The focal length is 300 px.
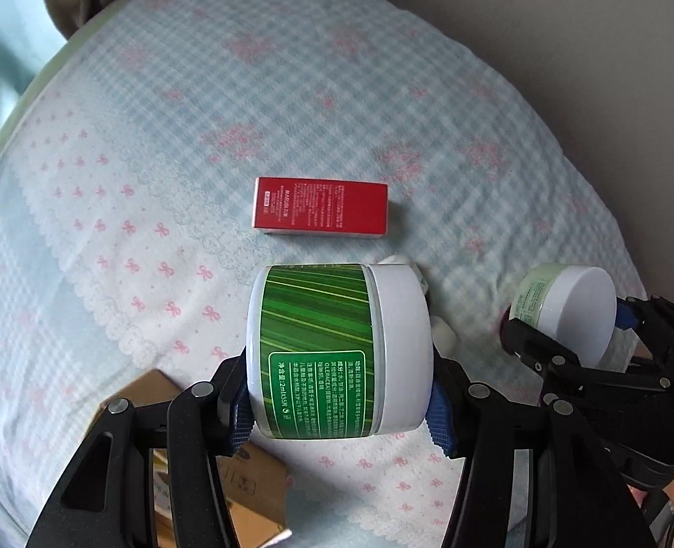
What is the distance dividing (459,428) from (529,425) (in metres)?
0.022

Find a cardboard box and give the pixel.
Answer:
[243, 484]

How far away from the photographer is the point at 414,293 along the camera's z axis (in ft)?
0.308

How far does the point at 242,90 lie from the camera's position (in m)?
0.251

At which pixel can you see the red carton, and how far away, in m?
(321, 207), 0.225 m

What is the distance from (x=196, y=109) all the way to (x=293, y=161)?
0.402 feet

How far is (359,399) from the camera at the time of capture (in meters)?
0.084

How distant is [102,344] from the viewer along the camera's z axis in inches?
9.43

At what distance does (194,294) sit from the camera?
0.253m

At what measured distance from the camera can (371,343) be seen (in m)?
0.085

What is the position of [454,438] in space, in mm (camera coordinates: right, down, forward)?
(30, 43, 66)

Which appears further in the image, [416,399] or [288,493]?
[288,493]

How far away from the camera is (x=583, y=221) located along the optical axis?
0.289 meters

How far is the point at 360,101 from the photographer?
26.1 cm

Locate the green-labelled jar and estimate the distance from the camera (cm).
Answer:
(336, 348), 8.4 cm

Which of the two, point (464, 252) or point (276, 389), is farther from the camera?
point (464, 252)

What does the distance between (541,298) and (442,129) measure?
0.207 meters

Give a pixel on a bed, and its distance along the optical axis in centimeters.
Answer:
(390, 104), 26.4 centimeters

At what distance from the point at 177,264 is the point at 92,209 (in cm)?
12.8

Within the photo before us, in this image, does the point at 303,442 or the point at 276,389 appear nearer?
the point at 276,389

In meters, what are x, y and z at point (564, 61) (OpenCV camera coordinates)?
(0.346, -0.317, 0.266)
